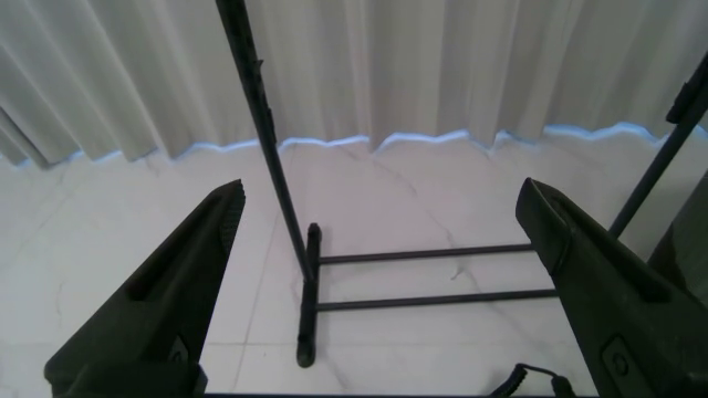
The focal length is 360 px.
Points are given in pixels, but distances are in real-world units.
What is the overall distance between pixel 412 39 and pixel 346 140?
1.433 feet

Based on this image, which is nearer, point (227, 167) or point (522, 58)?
point (522, 58)

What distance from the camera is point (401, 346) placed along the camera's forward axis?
81.0 centimetres

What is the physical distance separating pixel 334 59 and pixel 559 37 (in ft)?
2.258

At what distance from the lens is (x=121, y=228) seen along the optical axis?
1163 mm

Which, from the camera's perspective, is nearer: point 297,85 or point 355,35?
point 355,35

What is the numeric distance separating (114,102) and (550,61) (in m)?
1.484

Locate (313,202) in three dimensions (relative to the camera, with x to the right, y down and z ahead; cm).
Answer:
(-12.4, 0.9, 117.3)

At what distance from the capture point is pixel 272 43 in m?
1.164

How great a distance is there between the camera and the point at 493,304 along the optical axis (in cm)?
86.2

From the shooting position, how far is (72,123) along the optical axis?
132.0cm

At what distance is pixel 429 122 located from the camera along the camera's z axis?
4.340 feet

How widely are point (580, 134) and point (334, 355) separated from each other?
1.183 meters

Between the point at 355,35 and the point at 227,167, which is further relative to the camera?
the point at 227,167

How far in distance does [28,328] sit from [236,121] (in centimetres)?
86.7

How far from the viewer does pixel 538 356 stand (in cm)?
76.7

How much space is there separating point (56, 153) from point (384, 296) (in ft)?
4.650

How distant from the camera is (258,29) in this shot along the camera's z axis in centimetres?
110.4

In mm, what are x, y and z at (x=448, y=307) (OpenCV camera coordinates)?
(235, 262, 868)

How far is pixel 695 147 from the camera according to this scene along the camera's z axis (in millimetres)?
1230

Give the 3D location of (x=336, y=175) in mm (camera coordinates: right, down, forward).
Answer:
(-52, -88, 1265)
